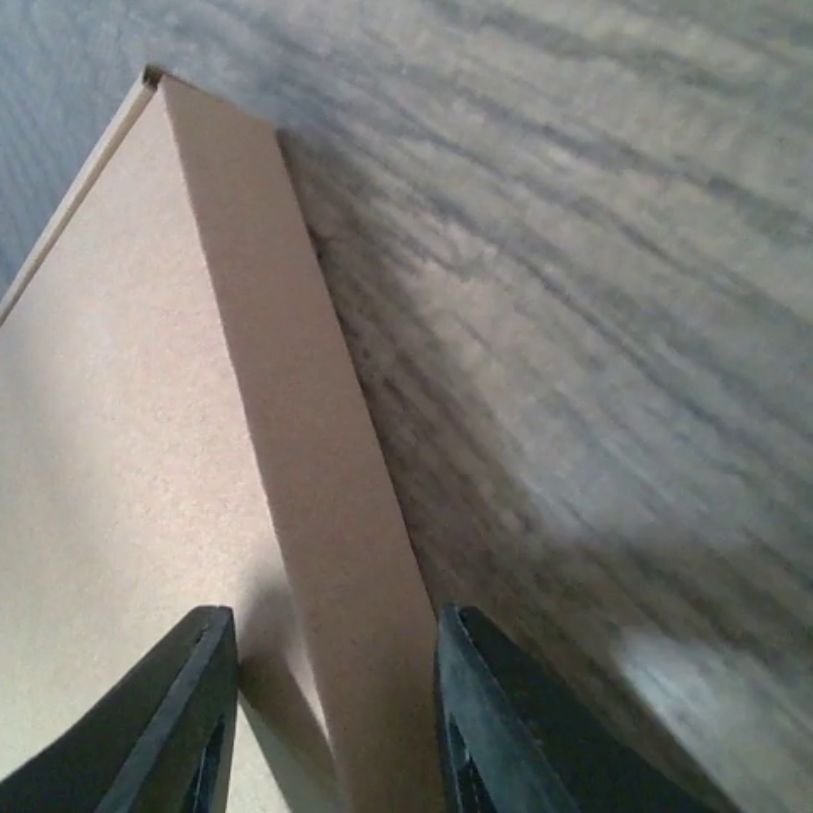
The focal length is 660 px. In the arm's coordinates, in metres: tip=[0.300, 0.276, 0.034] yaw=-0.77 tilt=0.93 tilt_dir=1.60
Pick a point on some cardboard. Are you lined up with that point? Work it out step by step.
Cardboard: pixel (156, 449)
Spot straight below the gripper: (336, 644)
Gap right in the image ≈ -0.033 m
Gap up in the image ≈ 0.029 m
Image right, in the arm's axes = (cos(yaw), sin(yaw)) = (cos(-0.77), sin(-0.77)) = (0.718, -0.696)
Image up, in the arm's axes = (-sin(yaw), cos(yaw)) = (0.696, 0.718)
Move = gap right × image right + gap up × image up = -0.033 × (0.718, -0.696) + 0.029 × (0.696, 0.718) = (-0.004, 0.044) m
Goal = tip + move = (0.300, 0.276) + (-0.004, 0.044) = (0.296, 0.320) m
Length of the move = √((-0.004)² + 0.044²) = 0.044 m
Lined up (within 0.02 m)? 0.044 ≥ 0.02, so no
